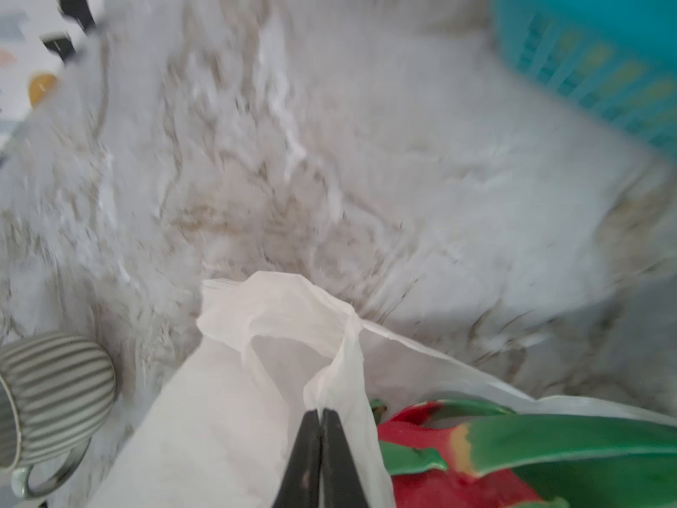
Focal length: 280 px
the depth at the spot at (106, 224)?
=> Approximately 27 centimetres
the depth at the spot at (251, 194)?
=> Approximately 22 centimetres
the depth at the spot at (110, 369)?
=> Approximately 26 centimetres
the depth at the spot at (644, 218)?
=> Approximately 15 centimetres
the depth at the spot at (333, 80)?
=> Approximately 20 centimetres
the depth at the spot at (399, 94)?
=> Approximately 18 centimetres
